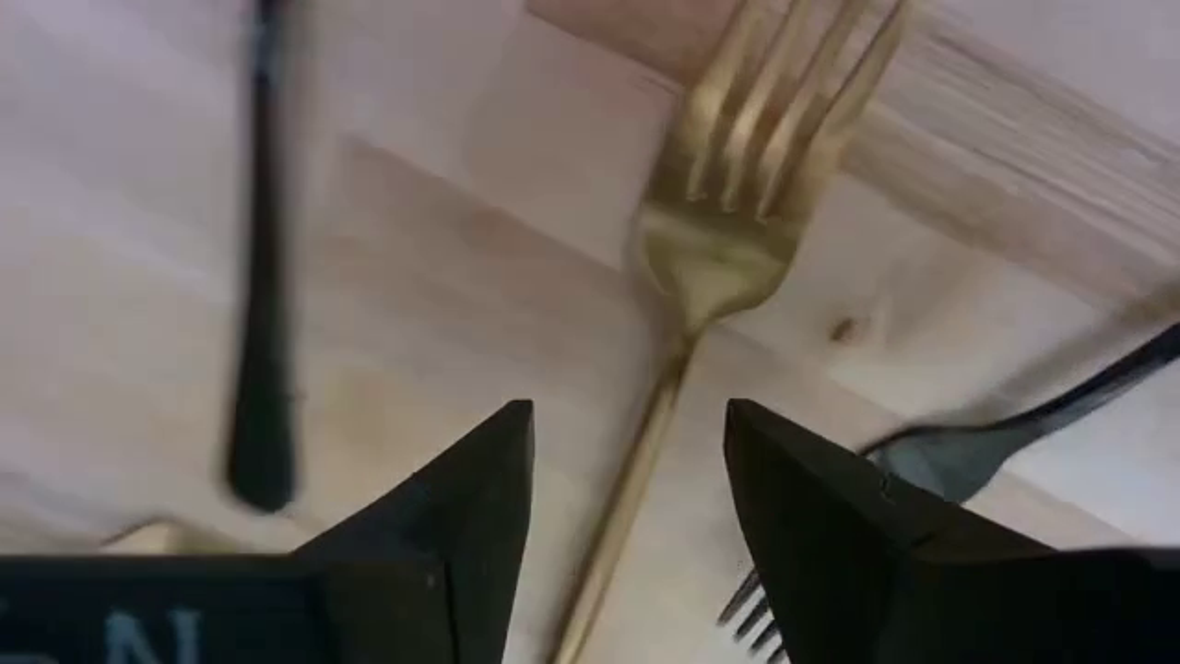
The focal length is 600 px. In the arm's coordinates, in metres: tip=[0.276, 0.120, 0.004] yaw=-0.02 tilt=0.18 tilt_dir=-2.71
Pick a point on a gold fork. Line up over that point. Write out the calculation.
Gold fork: pixel (738, 176)
Spot straight below the gripper: (647, 403)
Error right in the picture ≈ 0.013 m
Error up in the picture ≈ 0.043 m
Picture right, in the arm's axes = (cos(yaw), sin(yaw)) = (cos(-0.02), sin(-0.02)) = (1.000, -0.020)
Picture up, in the arm's axes = (-sin(yaw), cos(yaw)) = (0.020, 1.000)
Move = error right · picture right + error up · picture up = 0.013 · (1.000, -0.020) + 0.043 · (0.020, 1.000) = (0.014, 0.043) m
New position = tip + move = (0.276, 0.120) + (0.014, 0.043) = (0.290, 0.163) m
Distance to move = √(0.014² + 0.043²) = 0.045 m
Already lined up (within 0.02 m)? 0.045 ≥ 0.02, so no
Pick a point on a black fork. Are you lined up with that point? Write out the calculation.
Black fork: pixel (1005, 439)
Spot straight below the gripper: (647, 403)
Error right in the picture ≈ 0.066 m
Error up in the picture ≈ -0.004 m
Picture right, in the arm's axes = (cos(yaw), sin(yaw)) = (cos(-0.02), sin(-0.02)) = (1.000, -0.020)
Picture up, in the arm's axes = (-sin(yaw), cos(yaw)) = (0.020, 1.000)
Move = error right · picture right + error up · picture up = 0.066 · (1.000, -0.020) + (-0.004) · (0.020, 1.000) = (0.066, -0.005) m
New position = tip + move = (0.276, 0.120) + (0.066, -0.005) = (0.342, 0.115) m
Distance to move = √(0.066² + (-0.005)²) = 0.066 m
Lined up (within 0.02 m)? 0.066 ≥ 0.02, so no
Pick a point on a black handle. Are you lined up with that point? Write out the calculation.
Black handle: pixel (260, 277)
Spot straight below the gripper: (647, 403)
Error right in the picture ≈ -0.073 m
Error up in the picture ≈ 0.024 m
Picture right, in the arm's axes = (cos(yaw), sin(yaw)) = (cos(-0.02), sin(-0.02)) = (1.000, -0.020)
Picture up, in the arm's axes = (-sin(yaw), cos(yaw)) = (0.020, 1.000)
Move = error right · picture right + error up · picture up = -0.073 · (1.000, -0.020) + 0.024 · (0.020, 1.000) = (-0.073, 0.025) m
New position = tip + move = (0.276, 0.120) + (-0.073, 0.025) = (0.203, 0.145) m
Distance to move = √((-0.073)² + 0.025²) = 0.077 m
Lined up (within 0.02 m)? 0.077 ≥ 0.02, so no
